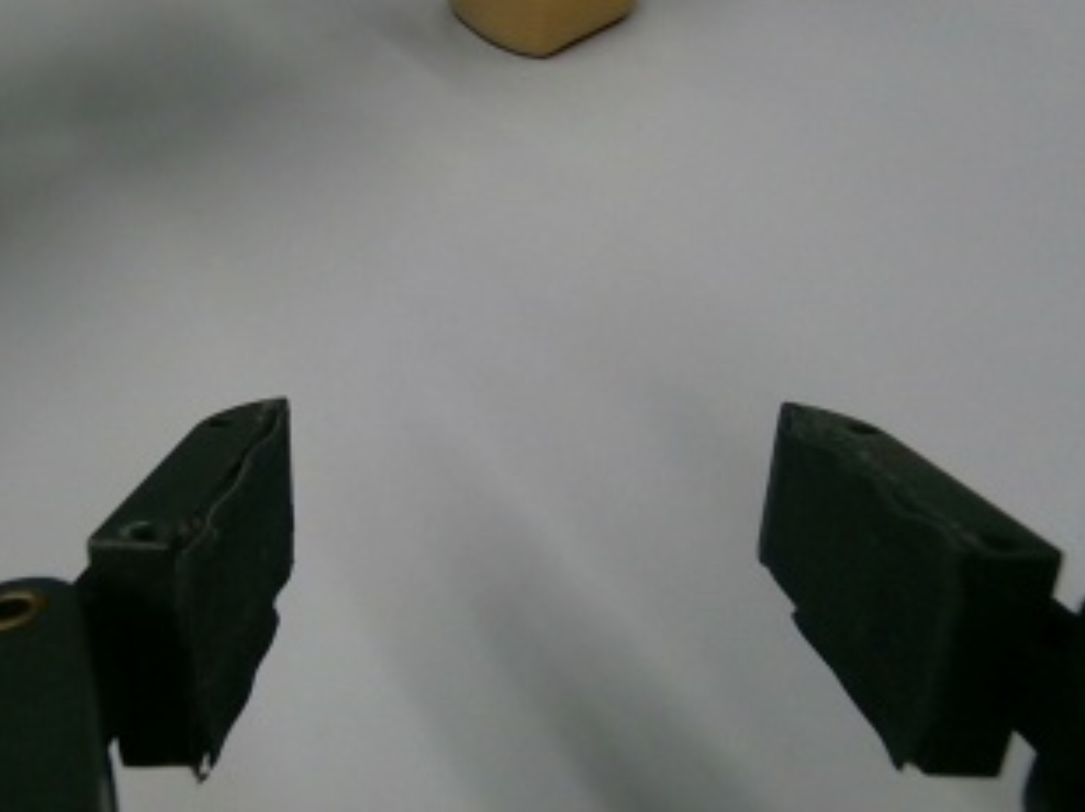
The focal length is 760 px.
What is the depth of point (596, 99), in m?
0.27
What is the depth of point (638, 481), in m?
0.18
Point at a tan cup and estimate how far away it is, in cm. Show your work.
Location: (533, 12)
Opposite edges: (460, 14), (624, 14)
Apparent span = 624 - 460 = 164 px
Actual span ≈ 6.3 cm
Depth = focal length · actual span / apparent span = 760 · 6.3 / 164 = 29.2 cm
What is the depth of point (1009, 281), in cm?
19.8
